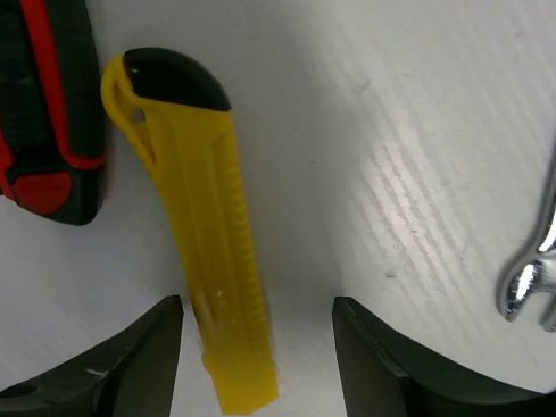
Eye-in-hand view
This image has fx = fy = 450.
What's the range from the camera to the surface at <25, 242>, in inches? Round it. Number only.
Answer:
6
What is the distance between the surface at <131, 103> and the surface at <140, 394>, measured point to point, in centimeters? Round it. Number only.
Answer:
7
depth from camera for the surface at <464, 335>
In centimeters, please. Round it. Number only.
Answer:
15
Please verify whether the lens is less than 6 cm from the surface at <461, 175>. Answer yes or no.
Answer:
No.
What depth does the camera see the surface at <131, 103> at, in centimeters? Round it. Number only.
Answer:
12
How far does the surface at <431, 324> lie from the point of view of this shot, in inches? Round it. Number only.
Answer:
6
